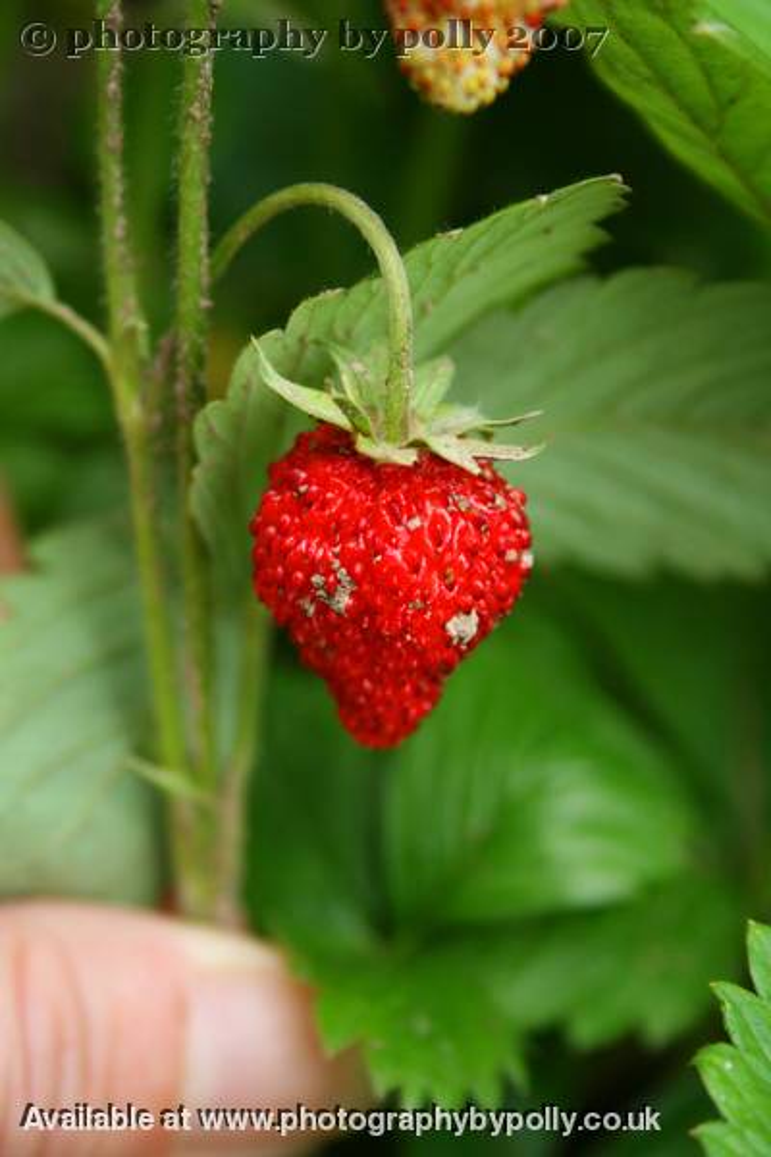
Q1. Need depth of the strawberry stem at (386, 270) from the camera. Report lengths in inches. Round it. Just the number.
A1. 4

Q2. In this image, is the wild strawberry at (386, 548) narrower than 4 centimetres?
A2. yes

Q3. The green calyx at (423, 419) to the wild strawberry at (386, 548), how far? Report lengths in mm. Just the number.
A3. 7

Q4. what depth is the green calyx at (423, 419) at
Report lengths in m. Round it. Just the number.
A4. 0.12

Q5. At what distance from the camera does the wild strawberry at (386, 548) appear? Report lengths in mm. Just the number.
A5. 116

